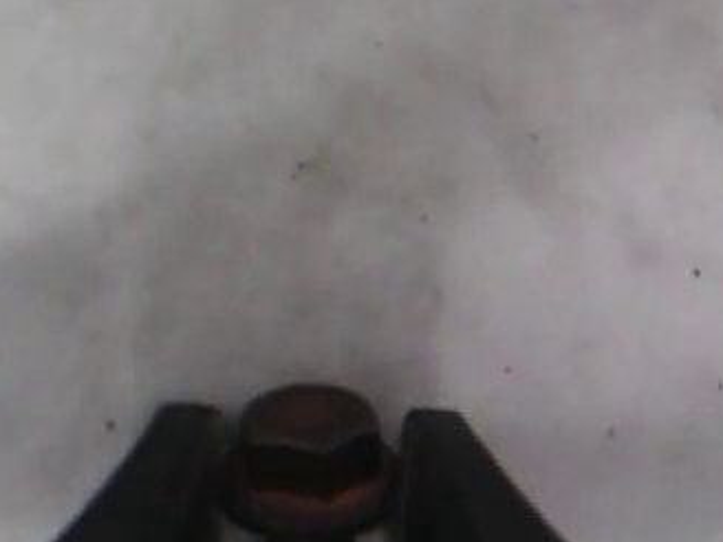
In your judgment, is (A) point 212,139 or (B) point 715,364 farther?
(B) point 715,364

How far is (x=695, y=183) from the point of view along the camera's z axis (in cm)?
12.6

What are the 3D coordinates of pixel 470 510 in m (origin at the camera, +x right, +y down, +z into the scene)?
(0.009, 0.020, 0.095)

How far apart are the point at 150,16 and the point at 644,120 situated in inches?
2.19

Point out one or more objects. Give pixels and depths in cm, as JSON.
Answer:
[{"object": "bench", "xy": [29, 45], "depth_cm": 10.5}]

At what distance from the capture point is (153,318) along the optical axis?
116mm

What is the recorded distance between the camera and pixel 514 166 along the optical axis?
4.75 inches

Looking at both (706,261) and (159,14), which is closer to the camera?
(159,14)

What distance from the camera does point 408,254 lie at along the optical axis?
12.0 centimetres

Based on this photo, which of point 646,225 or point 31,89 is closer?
point 31,89

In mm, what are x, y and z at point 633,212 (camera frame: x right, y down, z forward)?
(31, -7, 126)

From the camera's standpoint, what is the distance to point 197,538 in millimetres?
100

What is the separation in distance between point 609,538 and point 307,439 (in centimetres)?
4.7

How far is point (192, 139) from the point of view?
111 mm

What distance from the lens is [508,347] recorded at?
126 millimetres

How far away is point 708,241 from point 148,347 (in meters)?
0.07

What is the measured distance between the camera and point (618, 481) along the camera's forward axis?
134 millimetres

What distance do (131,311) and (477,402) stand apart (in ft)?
0.14
